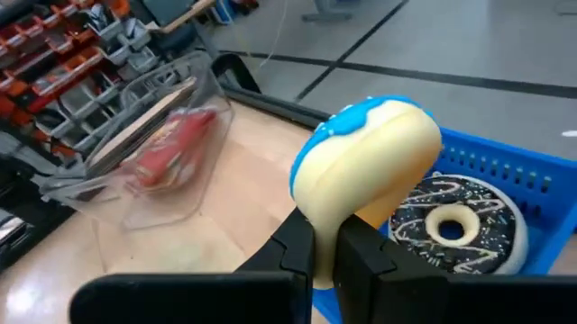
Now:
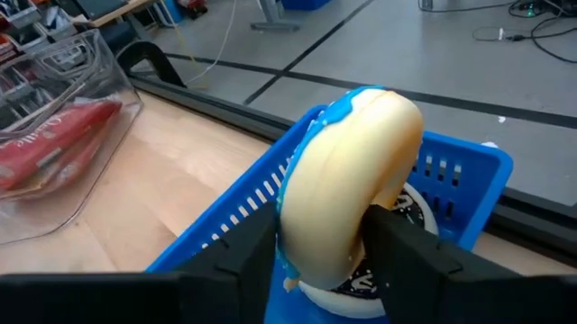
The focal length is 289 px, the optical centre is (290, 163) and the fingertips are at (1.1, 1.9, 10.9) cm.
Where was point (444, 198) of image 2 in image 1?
[532, 203]
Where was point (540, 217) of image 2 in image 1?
out of view
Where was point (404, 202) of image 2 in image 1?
[496, 205]
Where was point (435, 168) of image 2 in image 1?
[524, 177]
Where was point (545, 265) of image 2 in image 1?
out of view
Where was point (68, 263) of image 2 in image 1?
[201, 246]
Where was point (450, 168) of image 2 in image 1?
[539, 177]
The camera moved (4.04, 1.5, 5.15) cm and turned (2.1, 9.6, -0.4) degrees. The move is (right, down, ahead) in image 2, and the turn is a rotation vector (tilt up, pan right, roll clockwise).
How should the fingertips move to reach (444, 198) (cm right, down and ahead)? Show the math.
Same point in image 1: (532, 203)
Lens distortion: small, but the parallax is too slight for a reliable depth
Depth: about 15.7 cm
Right of the camera = (x - centre x) * depth / focal length = (444 - 290) * 15.7 / 289 = 8.4 cm
Down from the camera = (y - centre y) * depth / focal length = (198 - 163) * 15.7 / 289 = 1.9 cm
Offset = (right, down, depth) - fingertips = (8.4, 1.9, 15.7) - (1.1, 1.9, 10.9) = (7.3, 0.0, 4.8) cm
Between the fingers? no
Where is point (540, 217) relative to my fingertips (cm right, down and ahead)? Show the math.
Same point in image 1: out of view, so can't triangulate
Depth: about 14.6 cm
Right of the camera: about 12.9 cm
Down from the camera: about 2.8 cm
Offset = (right, down, depth) - fingertips = (12.9, 2.8, 14.6) - (1.1, 1.9, 10.9) = (11.8, 0.9, 3.7) cm
Between the fingers? no
